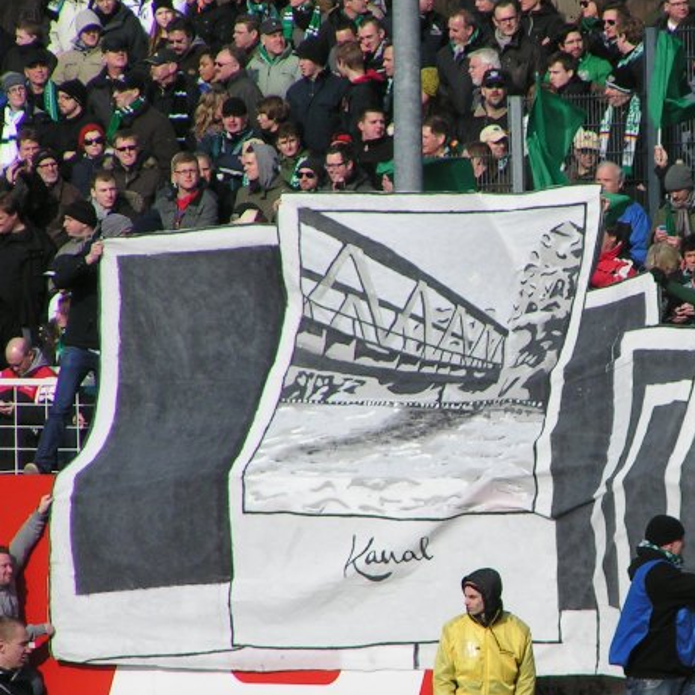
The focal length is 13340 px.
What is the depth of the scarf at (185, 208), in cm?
9130.0
